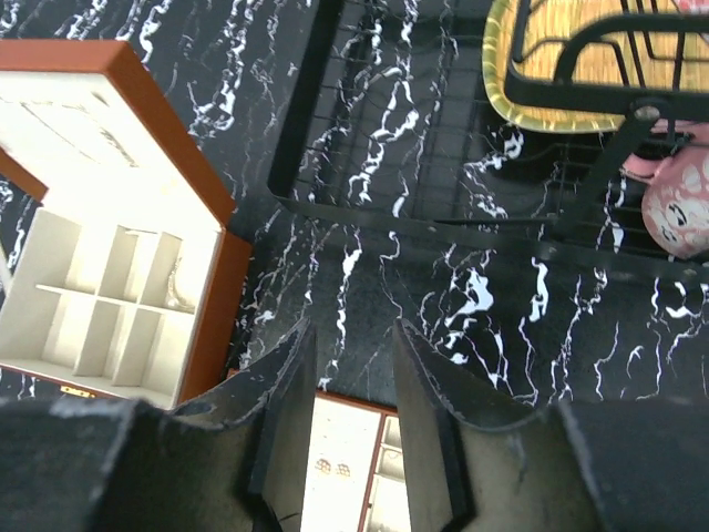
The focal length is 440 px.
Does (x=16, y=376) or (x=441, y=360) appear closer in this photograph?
(x=441, y=360)

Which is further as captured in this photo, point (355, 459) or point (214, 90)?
point (214, 90)

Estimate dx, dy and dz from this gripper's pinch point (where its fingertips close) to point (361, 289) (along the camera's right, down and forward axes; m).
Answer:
(0.004, -0.001, 0.273)

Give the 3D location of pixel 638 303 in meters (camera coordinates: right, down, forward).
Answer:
(0.238, 0.028, 0.365)

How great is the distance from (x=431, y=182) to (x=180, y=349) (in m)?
0.31

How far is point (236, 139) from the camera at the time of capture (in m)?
0.49

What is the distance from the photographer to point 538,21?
401 millimetres

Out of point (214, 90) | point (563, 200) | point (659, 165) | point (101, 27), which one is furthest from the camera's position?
point (101, 27)

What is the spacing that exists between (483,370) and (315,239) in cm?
20.6

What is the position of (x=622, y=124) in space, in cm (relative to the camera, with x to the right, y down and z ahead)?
(10.7, -5.9, 17.5)

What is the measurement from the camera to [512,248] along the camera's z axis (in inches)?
14.84

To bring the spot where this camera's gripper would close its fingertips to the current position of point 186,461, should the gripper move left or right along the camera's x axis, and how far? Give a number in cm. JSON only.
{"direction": "left", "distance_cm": 1.6}

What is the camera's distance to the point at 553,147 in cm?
40.9

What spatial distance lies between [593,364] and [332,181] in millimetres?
298

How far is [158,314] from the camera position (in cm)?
45.7

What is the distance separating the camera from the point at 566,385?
0.36 metres

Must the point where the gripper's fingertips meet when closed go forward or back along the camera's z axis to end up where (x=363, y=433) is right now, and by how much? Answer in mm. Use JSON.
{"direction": "forward", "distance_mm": 221}

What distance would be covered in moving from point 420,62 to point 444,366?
1.452ft

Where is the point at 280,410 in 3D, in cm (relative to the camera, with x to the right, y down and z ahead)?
(-1.4, 2.5, 7.8)

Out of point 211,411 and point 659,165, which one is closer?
point 211,411

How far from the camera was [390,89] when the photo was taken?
1.527ft

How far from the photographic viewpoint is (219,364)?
0.43 metres

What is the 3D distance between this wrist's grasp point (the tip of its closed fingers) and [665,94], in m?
0.14

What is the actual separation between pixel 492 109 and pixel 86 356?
482 millimetres

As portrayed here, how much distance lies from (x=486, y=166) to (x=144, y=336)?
0.39m

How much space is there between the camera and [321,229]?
447 millimetres

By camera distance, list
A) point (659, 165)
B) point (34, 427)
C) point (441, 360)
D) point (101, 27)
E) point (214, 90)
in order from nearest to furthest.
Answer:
point (34, 427)
point (441, 360)
point (659, 165)
point (214, 90)
point (101, 27)
